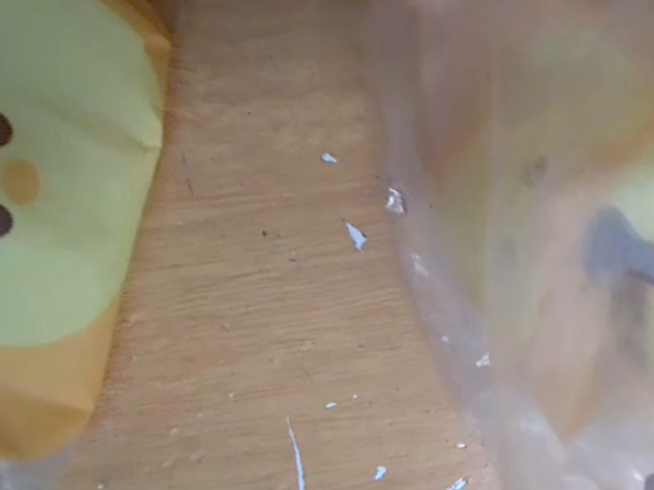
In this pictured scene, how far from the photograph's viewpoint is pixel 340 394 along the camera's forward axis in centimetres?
22.1

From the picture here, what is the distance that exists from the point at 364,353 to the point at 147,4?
0.10 meters

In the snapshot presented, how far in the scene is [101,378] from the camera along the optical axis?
0.23 m

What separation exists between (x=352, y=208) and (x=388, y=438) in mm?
67

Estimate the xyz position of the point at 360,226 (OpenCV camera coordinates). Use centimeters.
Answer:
(1.0, -0.5, 21.3)

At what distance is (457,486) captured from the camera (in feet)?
0.71

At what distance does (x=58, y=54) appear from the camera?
0.645 ft

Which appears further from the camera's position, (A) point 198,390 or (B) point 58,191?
(A) point 198,390

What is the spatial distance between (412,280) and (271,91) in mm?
60

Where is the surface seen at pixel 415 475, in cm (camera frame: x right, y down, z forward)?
(2.6, 6.9, 21.9)

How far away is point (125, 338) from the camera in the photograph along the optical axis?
0.768 ft

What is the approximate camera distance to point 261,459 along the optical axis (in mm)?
230

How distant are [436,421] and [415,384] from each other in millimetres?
13

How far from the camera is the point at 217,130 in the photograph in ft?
0.72

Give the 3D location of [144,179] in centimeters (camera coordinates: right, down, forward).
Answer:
(-4.3, -1.4, 21.7)

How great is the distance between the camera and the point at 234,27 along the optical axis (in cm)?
21.4

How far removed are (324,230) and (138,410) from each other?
0.255ft

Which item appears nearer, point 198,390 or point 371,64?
point 371,64

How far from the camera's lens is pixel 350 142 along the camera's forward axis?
21.0 cm

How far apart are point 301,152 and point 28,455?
104mm
